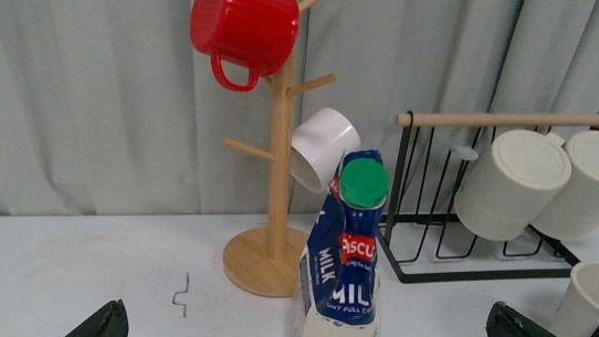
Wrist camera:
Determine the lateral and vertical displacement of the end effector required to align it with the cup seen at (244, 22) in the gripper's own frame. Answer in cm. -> 1.9 to the left; 2.7 up
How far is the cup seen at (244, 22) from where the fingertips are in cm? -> 28.7
